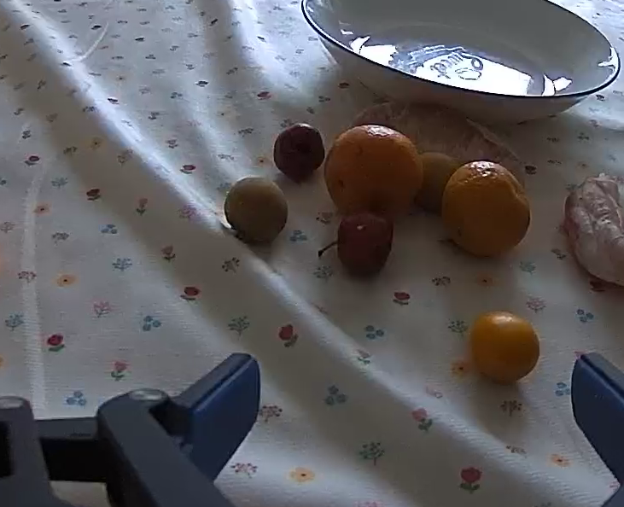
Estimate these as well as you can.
<question>I need to know which is nearer the camera, the surface at (496,62) or the surface at (158,469). Answer in a sentence.</question>
<answer>The surface at (158,469) is closest.</answer>
<question>I need to know which is nearer the camera, the surface at (201,270) or the surface at (216,158). Answer in a sentence.</question>
<answer>The surface at (201,270) is closest.</answer>
<question>I need to know which is nearer the camera, the surface at (255,118) or the surface at (87,280). Answer in a sentence.</question>
<answer>The surface at (87,280) is closest.</answer>
